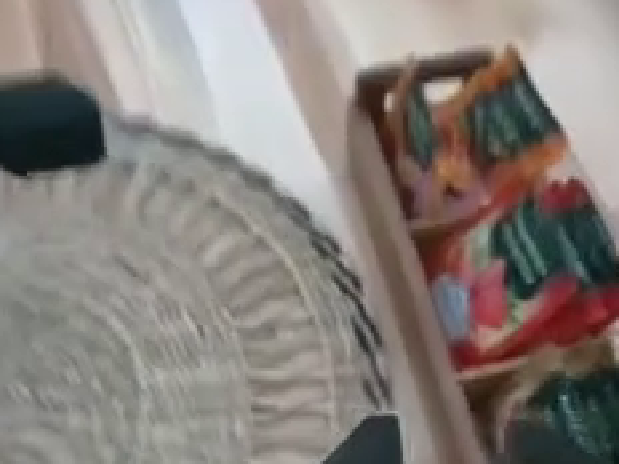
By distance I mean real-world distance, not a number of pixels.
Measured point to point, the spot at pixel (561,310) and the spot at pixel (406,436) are 9.0 cm apart.
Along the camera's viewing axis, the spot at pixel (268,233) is 43.7 cm out.
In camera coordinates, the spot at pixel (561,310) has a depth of 33.5 cm.
